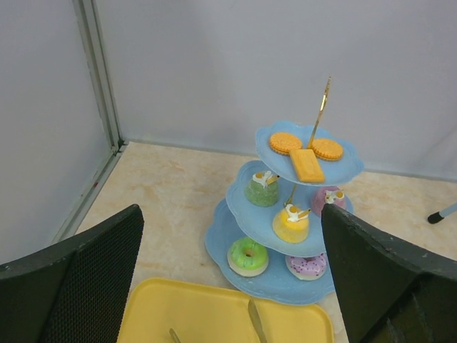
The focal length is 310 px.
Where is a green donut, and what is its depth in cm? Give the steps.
Location: (248, 256)
Opposite edges: (231, 247), (265, 268)
Size in the image = √((265 - 231)² + (268 - 247)²) = 40 px
Physical size ≈ 6.5 cm
Depth = focal length · physical size / size in the image = 310 · 6.5 / 40 = 50.4 cm
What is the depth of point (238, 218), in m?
0.462
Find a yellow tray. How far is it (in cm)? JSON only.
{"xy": [203, 310], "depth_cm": 46.7}
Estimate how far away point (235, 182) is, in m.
0.512
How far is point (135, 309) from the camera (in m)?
0.459
